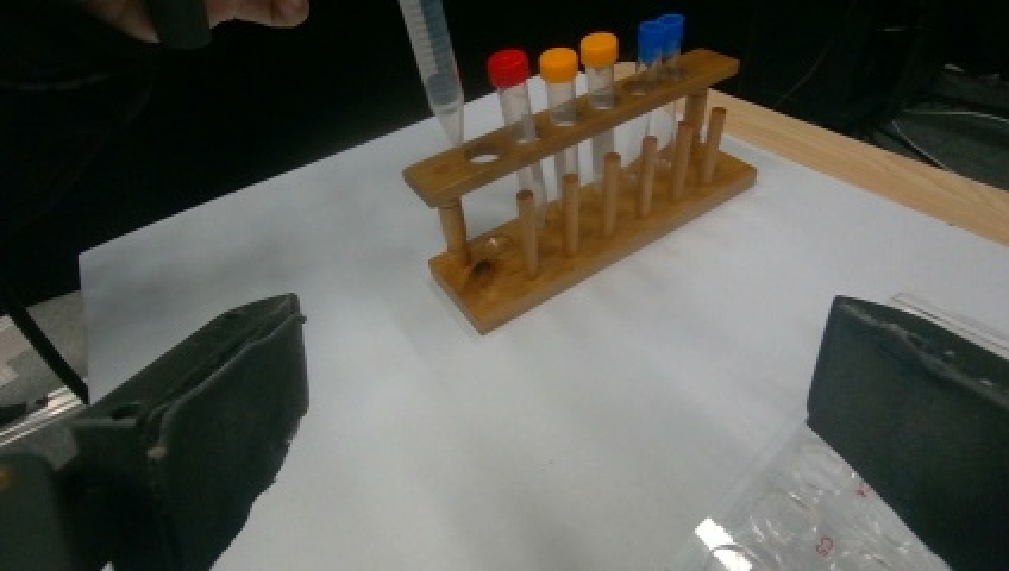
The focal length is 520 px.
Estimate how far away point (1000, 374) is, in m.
0.061
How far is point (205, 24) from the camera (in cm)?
24.4
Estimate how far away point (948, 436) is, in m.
0.062
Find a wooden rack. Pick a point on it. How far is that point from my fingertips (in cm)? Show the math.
Where the fingertips would meet: pixel (544, 315), depth ~ 11.2 cm
Wooden rack: pixel (503, 270), depth ~ 32.7 cm
Ahead = object depth - fingertip depth = 32.7 - 11.2 = 21.5 cm
Right of the fingertips ~ -0.9 cm
Down from the fingertips ~ -1.6 cm
Total distance = sqrt(ahead**2 + right**2 + down**2) = sqrt(21.5**2 + (-0.9)**2 + (-1.6)**2) = 21.6 cm
